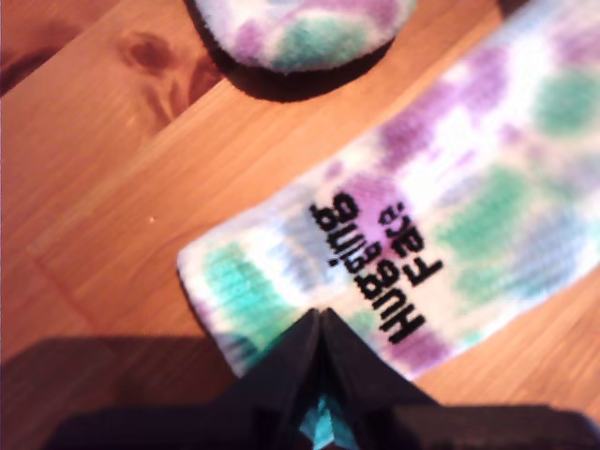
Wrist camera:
depth of the spot at (x=116, y=171)
Report lengths in cm.
Answer:
12.4
Of the two, the spot at (x=345, y=425) and the spot at (x=580, y=72), which one is farther back?
Answer:
spot at (x=580, y=72)
how far is it the spot at (x=236, y=295) to the spot at (x=200, y=116)
Report lengths in cm.
Answer:
5.5
